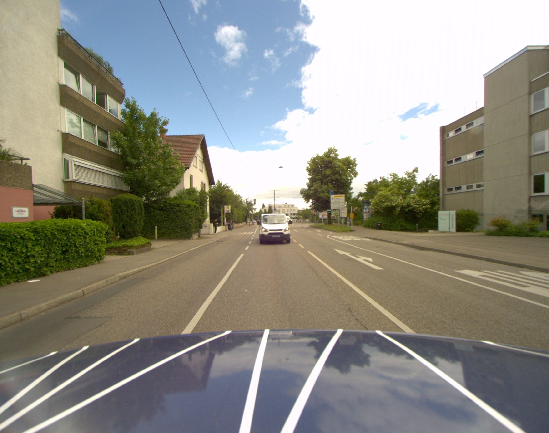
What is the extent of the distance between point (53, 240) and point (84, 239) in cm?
98

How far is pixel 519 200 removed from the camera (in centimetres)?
1881

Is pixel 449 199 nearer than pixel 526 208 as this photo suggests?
No

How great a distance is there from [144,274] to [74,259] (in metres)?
2.12

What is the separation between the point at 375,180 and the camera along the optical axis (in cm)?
3169

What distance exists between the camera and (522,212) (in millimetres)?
18633

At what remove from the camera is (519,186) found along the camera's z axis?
62.0ft

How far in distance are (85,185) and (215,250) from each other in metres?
8.94

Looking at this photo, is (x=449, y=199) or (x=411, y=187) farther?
(x=411, y=187)

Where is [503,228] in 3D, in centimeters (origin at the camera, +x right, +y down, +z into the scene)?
(1533, 83, 1511)

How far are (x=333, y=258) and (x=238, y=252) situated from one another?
4.76m

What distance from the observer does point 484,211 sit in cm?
2188

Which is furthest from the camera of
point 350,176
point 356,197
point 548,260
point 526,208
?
point 356,197

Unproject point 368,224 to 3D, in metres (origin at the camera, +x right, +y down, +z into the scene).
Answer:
(12.77, 1.12, 30.12)

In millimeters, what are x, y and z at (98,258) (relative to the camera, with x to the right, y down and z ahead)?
(-6375, 1517, 7552)

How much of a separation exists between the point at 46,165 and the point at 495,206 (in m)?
33.8

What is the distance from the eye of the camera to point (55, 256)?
6102 millimetres

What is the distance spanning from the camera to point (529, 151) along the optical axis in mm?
18351

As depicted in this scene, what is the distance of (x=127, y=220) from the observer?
1017cm

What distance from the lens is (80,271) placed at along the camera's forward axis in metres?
6.75

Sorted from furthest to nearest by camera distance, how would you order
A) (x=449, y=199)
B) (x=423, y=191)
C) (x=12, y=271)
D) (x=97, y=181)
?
(x=423, y=191) > (x=449, y=199) > (x=97, y=181) > (x=12, y=271)

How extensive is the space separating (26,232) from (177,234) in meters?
11.6
